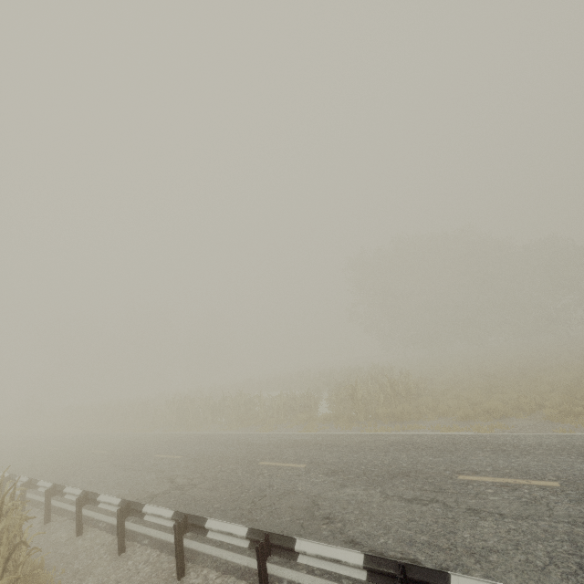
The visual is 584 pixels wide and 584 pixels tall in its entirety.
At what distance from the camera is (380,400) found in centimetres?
1386

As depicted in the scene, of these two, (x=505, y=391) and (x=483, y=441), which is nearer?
(x=483, y=441)

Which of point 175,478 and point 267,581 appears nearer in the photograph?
point 267,581

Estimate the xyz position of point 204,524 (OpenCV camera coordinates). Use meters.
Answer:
(-1.58, 4.21, 5.29)

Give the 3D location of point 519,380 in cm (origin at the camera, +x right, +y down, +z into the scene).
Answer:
(1254, 485, 1608)

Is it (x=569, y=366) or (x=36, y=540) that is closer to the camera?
(x=36, y=540)

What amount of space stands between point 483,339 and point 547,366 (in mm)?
21845

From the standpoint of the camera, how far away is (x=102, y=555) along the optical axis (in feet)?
20.8

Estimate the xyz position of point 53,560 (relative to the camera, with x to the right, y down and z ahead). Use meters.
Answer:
(-5.25, 5.91, 6.43)

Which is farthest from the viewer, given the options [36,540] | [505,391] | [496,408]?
[505,391]

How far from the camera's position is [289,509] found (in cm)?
647

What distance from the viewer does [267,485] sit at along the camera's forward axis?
7.79 meters

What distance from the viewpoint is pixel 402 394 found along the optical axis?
14219 millimetres

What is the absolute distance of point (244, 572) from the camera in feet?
16.3

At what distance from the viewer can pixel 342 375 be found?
26250mm

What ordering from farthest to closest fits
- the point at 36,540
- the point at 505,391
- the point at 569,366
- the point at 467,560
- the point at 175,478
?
the point at 569,366 → the point at 505,391 → the point at 175,478 → the point at 36,540 → the point at 467,560

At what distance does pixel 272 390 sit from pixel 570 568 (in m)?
32.0

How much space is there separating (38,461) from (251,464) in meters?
13.6
